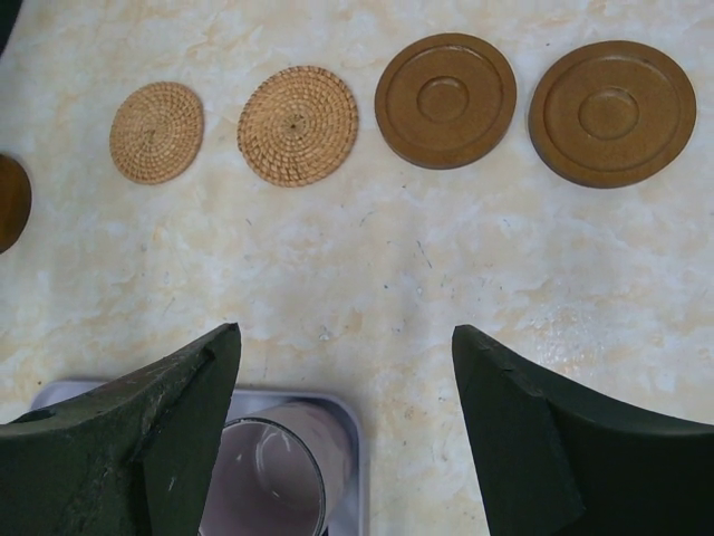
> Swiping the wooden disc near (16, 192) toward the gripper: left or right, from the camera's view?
Right
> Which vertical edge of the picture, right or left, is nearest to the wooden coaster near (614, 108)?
Right
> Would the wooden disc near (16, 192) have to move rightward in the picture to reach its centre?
Yes
